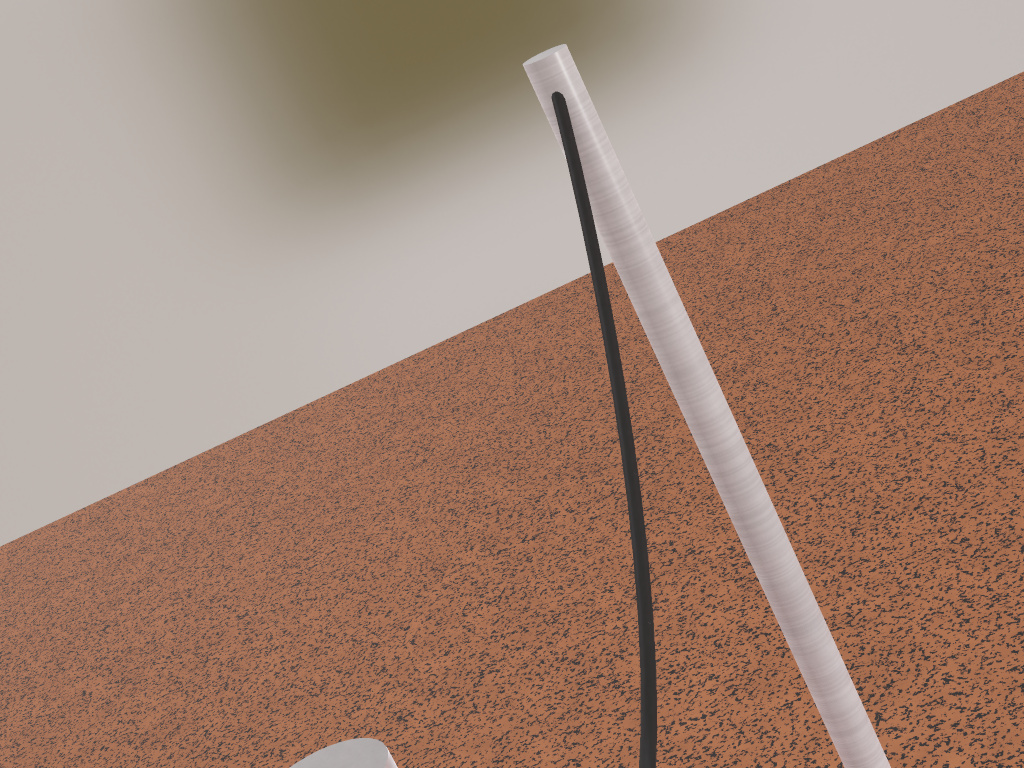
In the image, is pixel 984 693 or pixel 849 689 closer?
pixel 849 689

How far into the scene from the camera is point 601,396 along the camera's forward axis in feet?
12.982

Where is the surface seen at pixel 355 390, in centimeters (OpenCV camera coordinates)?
(-42.4, 1.8, 491.7)

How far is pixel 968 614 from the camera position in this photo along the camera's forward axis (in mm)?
2448

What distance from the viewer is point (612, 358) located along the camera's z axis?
602 mm

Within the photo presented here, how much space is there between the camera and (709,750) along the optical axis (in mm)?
2424

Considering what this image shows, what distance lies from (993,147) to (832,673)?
3.838 m

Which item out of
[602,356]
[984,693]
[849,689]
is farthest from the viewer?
[602,356]

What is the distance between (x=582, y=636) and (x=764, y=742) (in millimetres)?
577

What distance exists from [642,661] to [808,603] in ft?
0.649

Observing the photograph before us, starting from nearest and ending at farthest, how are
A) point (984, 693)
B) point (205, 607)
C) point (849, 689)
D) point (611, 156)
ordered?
1. point (611, 156)
2. point (849, 689)
3. point (984, 693)
4. point (205, 607)

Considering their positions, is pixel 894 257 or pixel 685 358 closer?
pixel 685 358

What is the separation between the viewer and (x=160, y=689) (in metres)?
3.525

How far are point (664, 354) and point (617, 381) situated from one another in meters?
0.087

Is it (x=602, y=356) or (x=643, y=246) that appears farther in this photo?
(x=602, y=356)

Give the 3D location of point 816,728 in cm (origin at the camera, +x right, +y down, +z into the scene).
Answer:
(39.6, 44.7, 235.7)

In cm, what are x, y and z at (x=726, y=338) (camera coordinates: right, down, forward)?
(46.6, -9.9, 394.0)

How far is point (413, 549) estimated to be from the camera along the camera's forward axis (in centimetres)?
361.1

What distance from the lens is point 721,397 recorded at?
27.10 inches

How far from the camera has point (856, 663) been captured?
2.461 meters

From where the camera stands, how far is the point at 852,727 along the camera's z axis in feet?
2.384

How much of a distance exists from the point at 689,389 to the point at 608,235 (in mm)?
67

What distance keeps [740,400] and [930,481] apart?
2.418 feet
